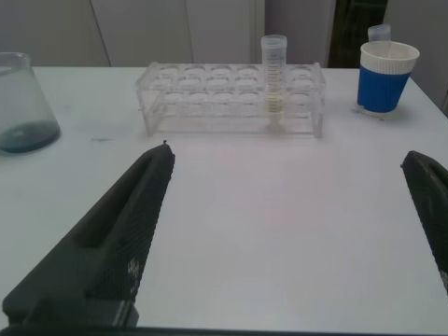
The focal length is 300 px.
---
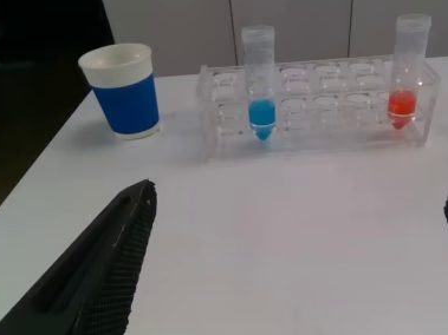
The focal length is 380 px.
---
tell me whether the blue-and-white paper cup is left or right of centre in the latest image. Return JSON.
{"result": "left"}
